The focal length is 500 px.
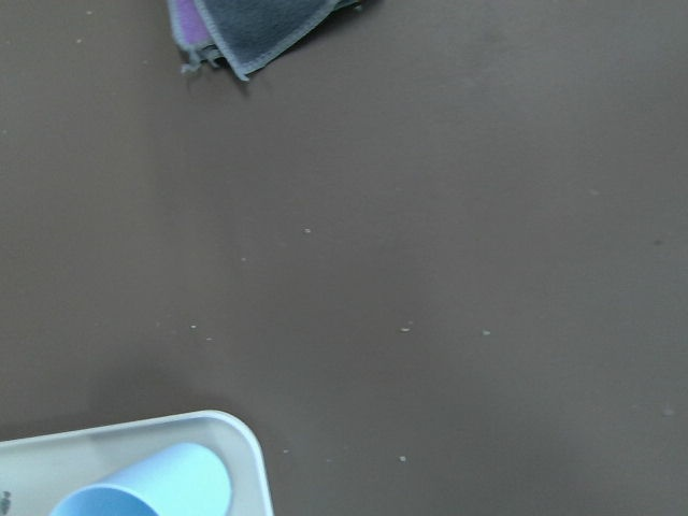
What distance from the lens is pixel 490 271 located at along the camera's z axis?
11.29 inches

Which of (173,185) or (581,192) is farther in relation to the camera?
(173,185)

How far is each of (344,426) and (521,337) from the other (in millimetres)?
118

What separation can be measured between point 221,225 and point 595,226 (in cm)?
22.0

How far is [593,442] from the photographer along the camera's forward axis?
0.913ft

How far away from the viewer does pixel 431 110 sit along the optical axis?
0.29 metres

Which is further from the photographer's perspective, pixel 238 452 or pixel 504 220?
pixel 238 452

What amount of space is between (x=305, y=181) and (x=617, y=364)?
0.21 m

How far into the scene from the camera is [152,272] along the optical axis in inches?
12.71

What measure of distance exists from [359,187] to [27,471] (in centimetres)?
29.6

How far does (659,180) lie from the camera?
0.27 metres

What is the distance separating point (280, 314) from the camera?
1.012 feet

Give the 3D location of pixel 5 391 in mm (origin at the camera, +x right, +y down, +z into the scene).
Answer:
(-235, 94, 342)

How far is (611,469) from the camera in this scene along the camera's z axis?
27.7cm

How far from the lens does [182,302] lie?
320 mm

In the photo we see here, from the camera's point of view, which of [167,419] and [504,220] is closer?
[504,220]

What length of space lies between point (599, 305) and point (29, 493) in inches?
15.22

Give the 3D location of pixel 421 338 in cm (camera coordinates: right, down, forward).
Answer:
(4.5, 4.8, 29.4)

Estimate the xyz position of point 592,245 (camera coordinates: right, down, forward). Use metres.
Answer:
(0.138, -0.006, 0.277)

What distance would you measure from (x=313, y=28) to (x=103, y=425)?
11.39 inches

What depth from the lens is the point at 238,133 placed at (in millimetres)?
311
